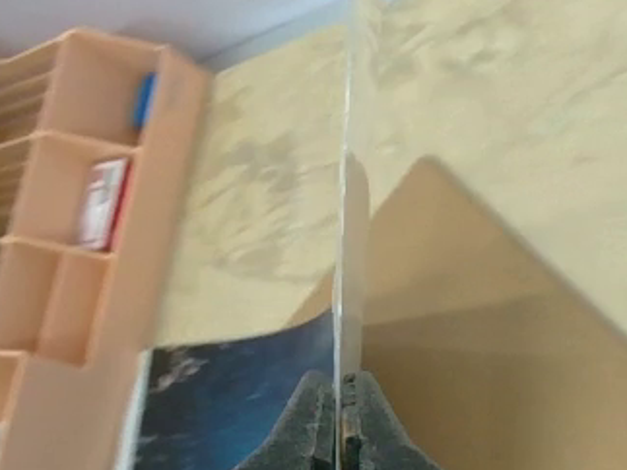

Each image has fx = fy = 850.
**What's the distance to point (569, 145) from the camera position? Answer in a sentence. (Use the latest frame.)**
The camera is separated from point (569, 145) by 0.413 m.

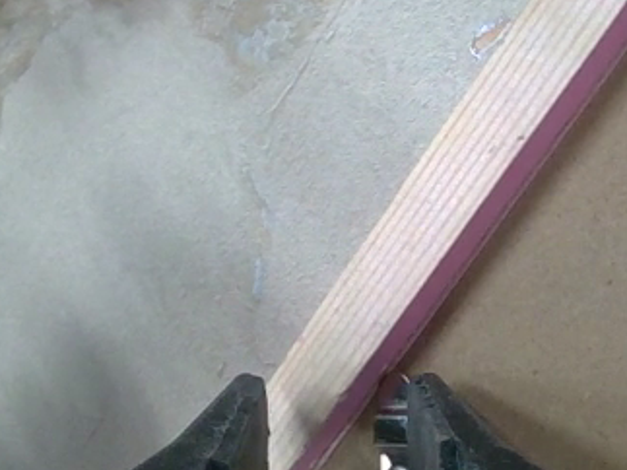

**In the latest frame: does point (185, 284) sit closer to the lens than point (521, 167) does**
no

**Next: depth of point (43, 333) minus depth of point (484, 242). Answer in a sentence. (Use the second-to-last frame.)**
Subtracting the depth of point (484, 242) from that of point (43, 333) gives 0.142 m.

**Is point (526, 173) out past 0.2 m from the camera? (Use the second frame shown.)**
no

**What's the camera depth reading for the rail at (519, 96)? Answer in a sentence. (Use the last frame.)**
The distance from the camera to the rail at (519, 96) is 0.143 m.

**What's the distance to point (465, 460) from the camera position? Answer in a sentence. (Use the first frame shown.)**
Looking through the camera, point (465, 460) is about 0.386 m away.

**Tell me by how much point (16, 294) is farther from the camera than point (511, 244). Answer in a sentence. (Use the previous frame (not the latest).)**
Along the optical axis, point (16, 294) is offset behind point (511, 244) by 0.169 m.

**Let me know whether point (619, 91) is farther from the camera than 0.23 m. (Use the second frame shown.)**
no

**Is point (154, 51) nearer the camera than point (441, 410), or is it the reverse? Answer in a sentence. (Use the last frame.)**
For point (154, 51) versus point (441, 410), closer to the camera is point (441, 410).

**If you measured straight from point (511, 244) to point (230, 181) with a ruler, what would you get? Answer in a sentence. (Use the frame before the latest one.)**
Point (511, 244) and point (230, 181) are 0.240 m apart.

